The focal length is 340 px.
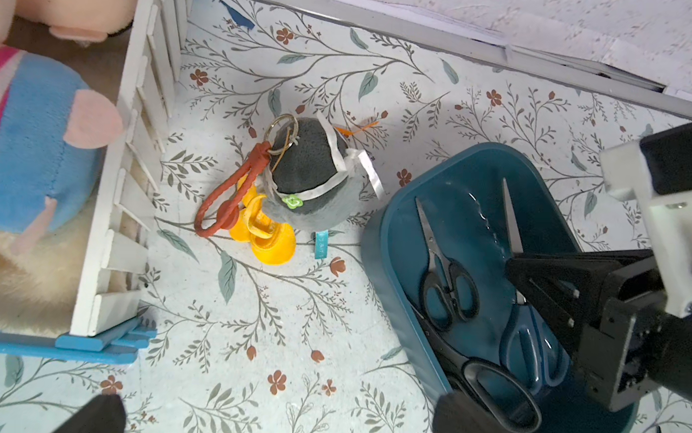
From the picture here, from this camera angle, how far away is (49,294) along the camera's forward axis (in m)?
0.156

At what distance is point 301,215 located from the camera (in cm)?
23.9

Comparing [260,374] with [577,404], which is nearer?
[260,374]

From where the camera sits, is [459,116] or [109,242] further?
[459,116]

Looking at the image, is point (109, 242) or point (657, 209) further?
point (657, 209)

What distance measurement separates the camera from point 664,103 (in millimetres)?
471

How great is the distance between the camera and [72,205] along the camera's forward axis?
0.150 meters

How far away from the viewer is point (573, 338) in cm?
26.0

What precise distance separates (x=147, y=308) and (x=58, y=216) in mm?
114

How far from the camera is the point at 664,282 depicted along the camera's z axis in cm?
23.3

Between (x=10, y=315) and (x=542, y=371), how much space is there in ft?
1.345

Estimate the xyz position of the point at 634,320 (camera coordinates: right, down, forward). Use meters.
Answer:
(0.157, 0.054, 0.217)

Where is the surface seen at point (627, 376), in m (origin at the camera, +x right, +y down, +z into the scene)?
(0.165, 0.090, 0.232)

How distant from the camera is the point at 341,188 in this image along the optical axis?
236 millimetres

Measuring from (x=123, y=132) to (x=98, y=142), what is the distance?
0.050 ft

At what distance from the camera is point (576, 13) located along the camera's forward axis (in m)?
0.421

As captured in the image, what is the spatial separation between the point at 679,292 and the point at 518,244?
0.449ft

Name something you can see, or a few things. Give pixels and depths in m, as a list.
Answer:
- grey plush toy (310, 174): 0.224 m
- dark-blue-handled scissors (531, 346): 0.338 m
- slatted crate (123, 214): 0.175 m
